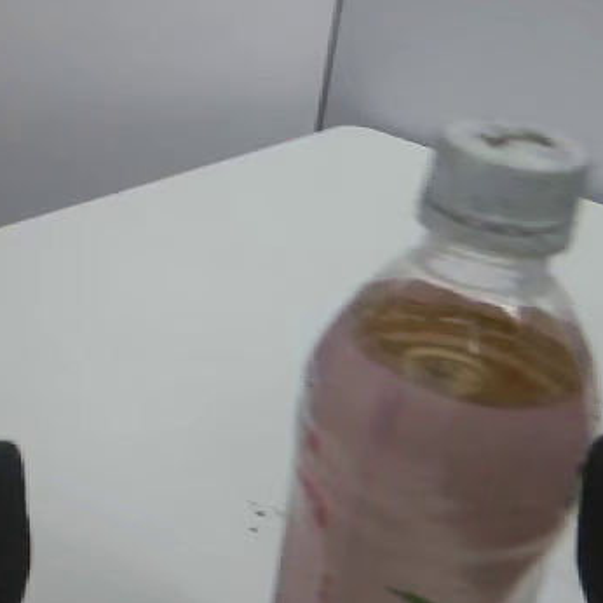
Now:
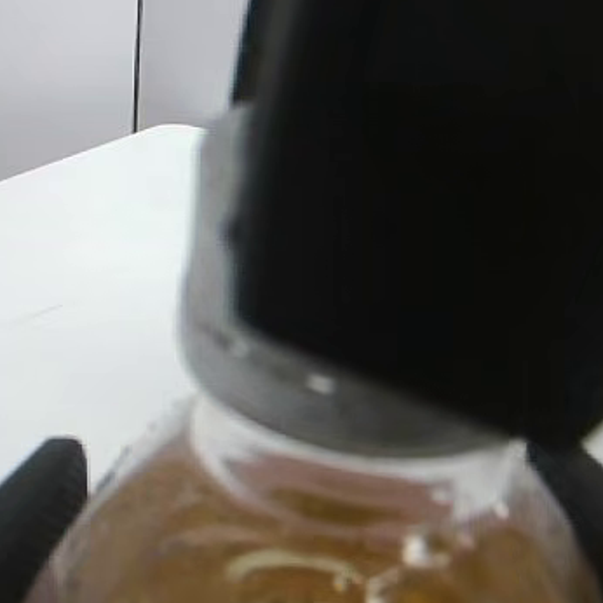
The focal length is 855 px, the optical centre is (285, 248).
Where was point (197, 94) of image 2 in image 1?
[382, 102]
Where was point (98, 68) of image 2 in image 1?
[298, 75]
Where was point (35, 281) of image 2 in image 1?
[246, 245]
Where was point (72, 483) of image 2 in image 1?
on the gripper
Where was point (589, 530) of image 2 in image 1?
on the gripper
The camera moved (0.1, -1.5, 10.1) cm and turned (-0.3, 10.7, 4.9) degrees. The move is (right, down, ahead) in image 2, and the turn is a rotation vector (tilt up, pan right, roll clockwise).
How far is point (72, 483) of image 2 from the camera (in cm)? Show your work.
In image 1: it moves with the camera, so can't triangulate
Depth by eye ≈ 10.9 cm
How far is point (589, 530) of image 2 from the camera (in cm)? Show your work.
In image 1: it moves with the camera, so can't triangulate
Depth by eye ≈ 9.4 cm
